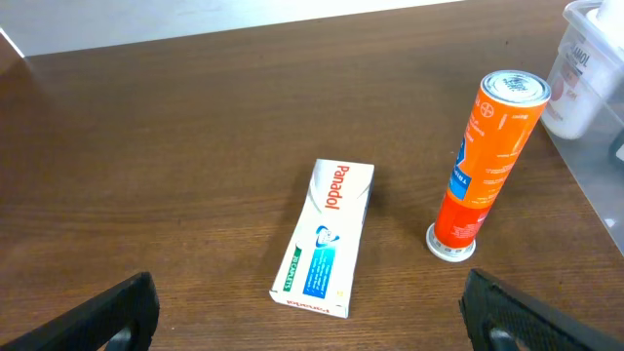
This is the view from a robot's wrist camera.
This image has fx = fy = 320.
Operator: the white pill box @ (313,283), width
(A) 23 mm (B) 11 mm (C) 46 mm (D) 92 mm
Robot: C
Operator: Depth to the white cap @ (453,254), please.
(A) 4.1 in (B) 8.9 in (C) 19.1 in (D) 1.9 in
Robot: B
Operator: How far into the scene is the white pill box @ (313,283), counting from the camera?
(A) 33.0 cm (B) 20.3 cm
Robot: B
